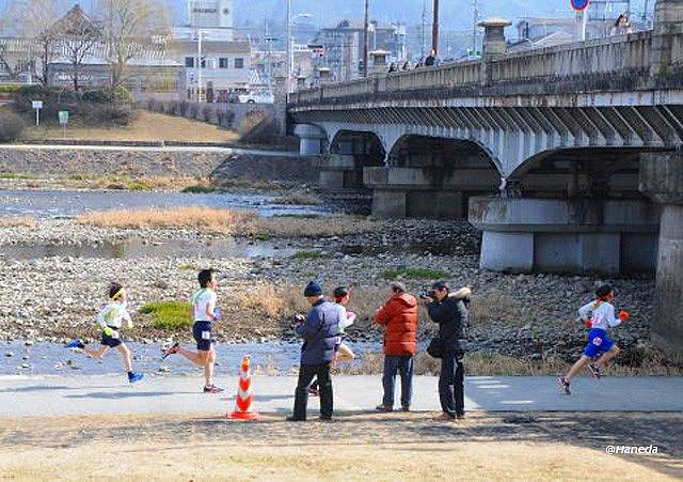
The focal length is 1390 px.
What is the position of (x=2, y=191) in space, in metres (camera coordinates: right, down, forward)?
(-16.54, -2.40, 67.94)

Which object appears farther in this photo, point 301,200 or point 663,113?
point 301,200

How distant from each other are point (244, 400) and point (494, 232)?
2006cm

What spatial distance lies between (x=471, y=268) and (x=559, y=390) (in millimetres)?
18109

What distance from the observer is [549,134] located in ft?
105

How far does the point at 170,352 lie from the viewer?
17.3 metres

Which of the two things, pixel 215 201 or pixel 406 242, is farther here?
pixel 215 201

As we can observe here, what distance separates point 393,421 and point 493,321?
11463mm

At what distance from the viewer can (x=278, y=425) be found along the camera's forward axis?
15242mm

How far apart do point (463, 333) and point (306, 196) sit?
51.9 meters

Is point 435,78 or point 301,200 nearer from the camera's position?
point 435,78

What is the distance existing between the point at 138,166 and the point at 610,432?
6667cm

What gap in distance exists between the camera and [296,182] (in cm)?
7919

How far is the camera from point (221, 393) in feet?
55.5

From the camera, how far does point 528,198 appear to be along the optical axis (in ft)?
115

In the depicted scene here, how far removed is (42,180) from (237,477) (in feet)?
210

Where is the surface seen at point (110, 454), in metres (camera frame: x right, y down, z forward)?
(-2.22, 2.06, 13.41)

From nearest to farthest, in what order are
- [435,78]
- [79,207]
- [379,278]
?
[379,278] < [435,78] < [79,207]

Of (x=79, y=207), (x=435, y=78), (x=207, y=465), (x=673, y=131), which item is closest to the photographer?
(x=207, y=465)

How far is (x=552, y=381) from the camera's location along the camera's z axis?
59.8 ft

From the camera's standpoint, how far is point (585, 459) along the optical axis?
1359 centimetres

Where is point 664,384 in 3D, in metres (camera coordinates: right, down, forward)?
(4.21, 1.86, 18.14)

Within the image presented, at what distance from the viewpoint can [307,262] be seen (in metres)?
36.8
